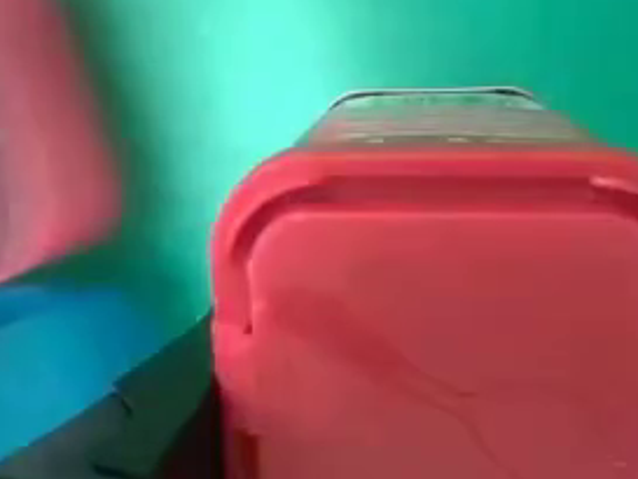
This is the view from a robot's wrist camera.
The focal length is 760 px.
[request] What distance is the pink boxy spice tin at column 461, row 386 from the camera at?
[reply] about 74 millimetres
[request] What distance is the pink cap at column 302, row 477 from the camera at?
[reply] about 78 millimetres
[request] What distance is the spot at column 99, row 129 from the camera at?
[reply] about 269 millimetres
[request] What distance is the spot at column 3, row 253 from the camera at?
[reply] about 271 millimetres
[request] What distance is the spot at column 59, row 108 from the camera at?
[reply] about 255 millimetres
